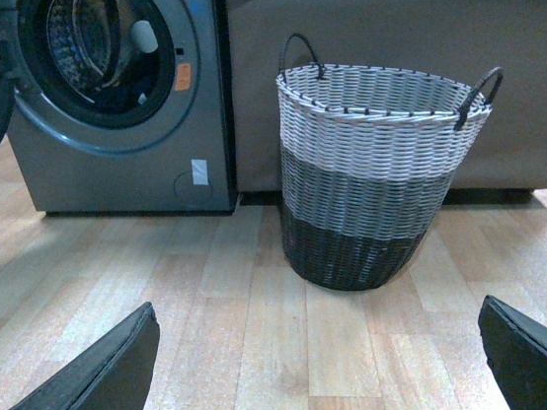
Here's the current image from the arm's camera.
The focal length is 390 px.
**whether pixel (33, 335) is farther from the viewer than pixel (50, 120)
(yes/no)**
No.

**Which one is closer up, pixel (288, 302) or pixel (81, 122)?**
Pixel (288, 302).

**What is the depth value of pixel (161, 367)?**
709 mm.

